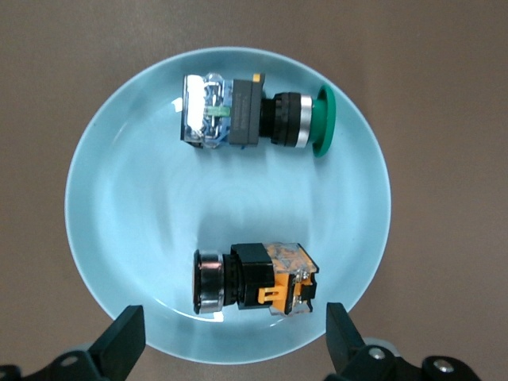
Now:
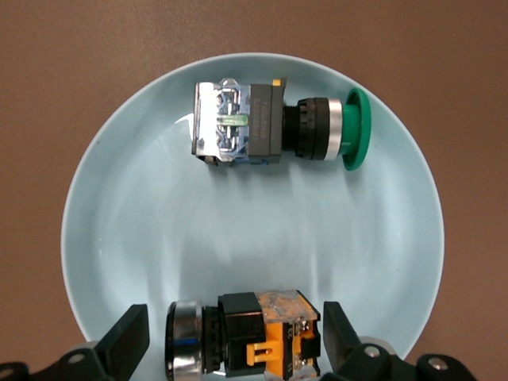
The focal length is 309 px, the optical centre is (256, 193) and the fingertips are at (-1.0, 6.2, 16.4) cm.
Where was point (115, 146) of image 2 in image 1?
[110, 126]
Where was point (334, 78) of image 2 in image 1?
[307, 74]
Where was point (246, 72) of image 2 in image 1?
[229, 64]
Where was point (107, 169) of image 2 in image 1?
[103, 147]
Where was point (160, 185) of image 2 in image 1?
[151, 162]
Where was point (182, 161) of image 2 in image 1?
[170, 141]
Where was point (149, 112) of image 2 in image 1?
[141, 97]
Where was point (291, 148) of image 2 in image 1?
[267, 135]
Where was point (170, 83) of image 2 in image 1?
[160, 72]
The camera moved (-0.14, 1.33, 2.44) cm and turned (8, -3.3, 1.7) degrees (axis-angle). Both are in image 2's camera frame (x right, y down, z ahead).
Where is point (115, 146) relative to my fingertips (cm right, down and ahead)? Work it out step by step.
Same point in image 1: (110, 126)
Lens distortion: small
Without the rotation = (110, 126) rotated by (-8, 3.3, -1.7) degrees = (133, 175)
Shift in y = 175 − 146 = 29 px
Pixels from centre = 175 − 193 = -18 px
Depth = (focal length × move down − pixels from centre × move ahead) ÷ shift = (309 × 1.33 − (-18) × 2.44) ÷ 29 = (410.97 − (-43.92)) ÷ 29 = 454.89 ÷ 29 = 15.7 cm
Right of the camera = (x − centre x) × depth ÷ focal length = (115 − 256) × 15.7 ÷ 309 = -7.2 cm
Down from the camera = (y − centre y) × depth ÷ focal length = (146 − 193) × 15.7 ÷ 309 = -2.4 cm
From the fingertips = (right, down, depth) − fingertips = (-7.2, -2.4, 15.7) − (-1.0, 6.2, 16.4) = (-6.2, -8.6, -0.7) cm
If I closed now, would that point be between the fingertips? no
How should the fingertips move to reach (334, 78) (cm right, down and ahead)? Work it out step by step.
Same point in image 1: (307, 74)
Lens distortion: small
Without the rotation = (307, 74) rotated by (-8, 3.3, -1.7) degrees = (320, 119)
Shift in y = 119 − 78 = 41 px
Pixels from centre = 119 − 193 = -74 px
Depth = (focal length × move down − pixels from centre × move ahead) ÷ shift = (309 × 1.33 − (-74) × 2.44) ÷ 41 = (410.97 − (-180.56)) ÷ 41 = 591.53 ÷ 41 = 14.4 cm
Right of the camera = (x − centre x) × depth ÷ focal length = (334 − 256) × 14.4 ÷ 309 = 3.6 cm
Down from the camera = (y − centre y) × depth ÷ focal length = (78 − 193) × 14.4 ÷ 309 = -5.4 cm
From the fingertips = (right, down, depth) − fingertips = (3.6, -5.4, 14.4) − (-1.0, 6.2, 16.4) = (4.6, -11.6, -2.0) cm
If I closed now, would that point be between the fingertips? no
